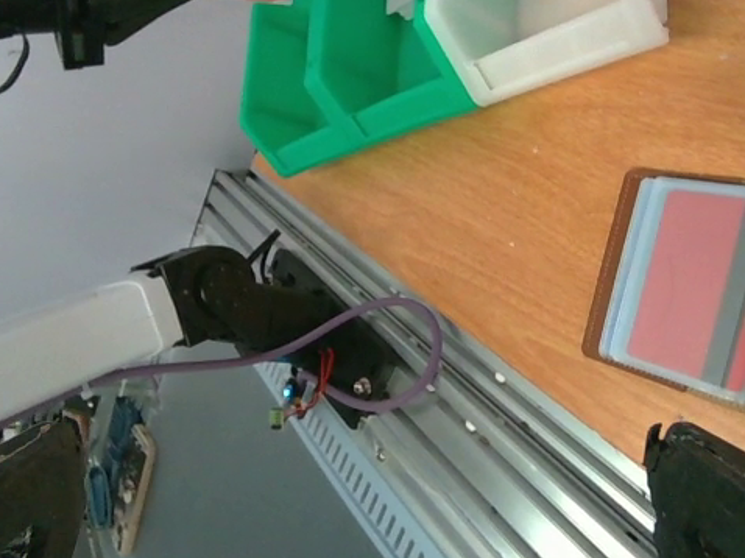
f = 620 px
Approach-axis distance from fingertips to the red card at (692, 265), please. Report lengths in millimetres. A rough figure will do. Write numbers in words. One hundred eighty-three millimetres
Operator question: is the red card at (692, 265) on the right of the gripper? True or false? True
